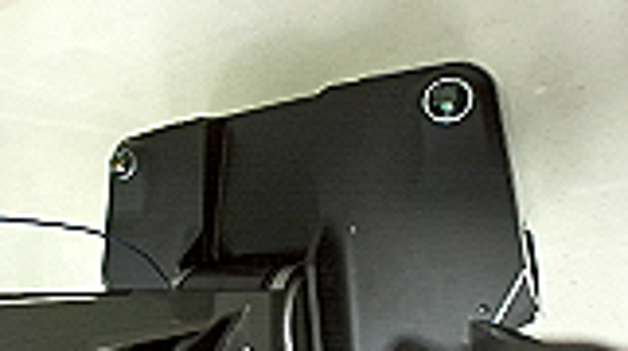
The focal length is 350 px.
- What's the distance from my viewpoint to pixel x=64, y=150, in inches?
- 43.4 inches.
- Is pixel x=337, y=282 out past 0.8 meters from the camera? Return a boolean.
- False
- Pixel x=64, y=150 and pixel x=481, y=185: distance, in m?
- 1.211 meters.
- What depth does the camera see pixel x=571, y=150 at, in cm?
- 59.9 centimeters.
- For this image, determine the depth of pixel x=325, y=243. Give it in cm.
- 43.8 centimeters.
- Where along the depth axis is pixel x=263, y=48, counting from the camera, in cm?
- 84.0 centimeters.
